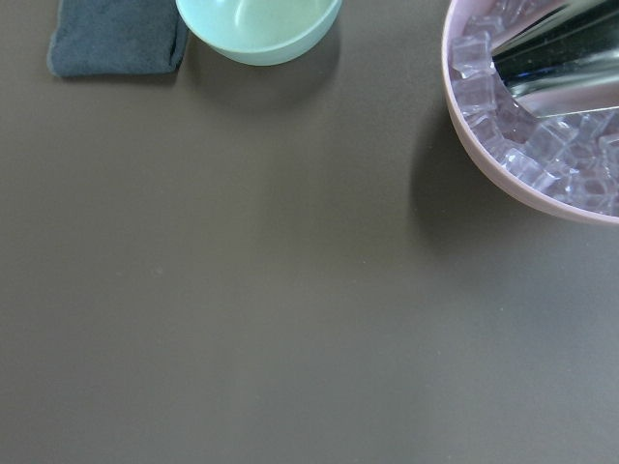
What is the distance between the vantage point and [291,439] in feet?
1.069

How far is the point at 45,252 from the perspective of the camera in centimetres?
38.3

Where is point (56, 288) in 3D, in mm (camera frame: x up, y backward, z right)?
(-49, -376, -214)

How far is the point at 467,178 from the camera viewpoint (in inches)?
13.33

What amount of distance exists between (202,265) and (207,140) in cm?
10.6

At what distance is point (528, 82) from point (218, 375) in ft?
0.957

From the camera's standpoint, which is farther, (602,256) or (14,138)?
(14,138)

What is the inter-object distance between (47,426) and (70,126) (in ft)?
0.837

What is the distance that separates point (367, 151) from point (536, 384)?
0.207 metres

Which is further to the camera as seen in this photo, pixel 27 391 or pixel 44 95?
pixel 44 95

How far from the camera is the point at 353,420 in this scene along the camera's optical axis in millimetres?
322

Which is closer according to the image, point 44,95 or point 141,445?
point 141,445

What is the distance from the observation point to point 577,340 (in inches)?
12.11

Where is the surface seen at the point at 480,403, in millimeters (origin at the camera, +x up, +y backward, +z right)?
(-120, -310, 118)

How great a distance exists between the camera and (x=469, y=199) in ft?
1.101

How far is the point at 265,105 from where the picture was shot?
375 millimetres

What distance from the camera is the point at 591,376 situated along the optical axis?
0.303 meters

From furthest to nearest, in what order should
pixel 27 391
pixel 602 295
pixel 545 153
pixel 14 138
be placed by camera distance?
pixel 14 138
pixel 27 391
pixel 602 295
pixel 545 153

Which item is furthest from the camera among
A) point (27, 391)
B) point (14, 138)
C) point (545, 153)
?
point (14, 138)

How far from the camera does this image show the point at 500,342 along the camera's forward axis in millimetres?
315

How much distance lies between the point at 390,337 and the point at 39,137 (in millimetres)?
353

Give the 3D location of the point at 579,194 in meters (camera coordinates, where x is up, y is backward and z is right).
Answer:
(0.022, -0.274, 0.165)

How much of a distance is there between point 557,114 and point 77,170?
1.228 feet
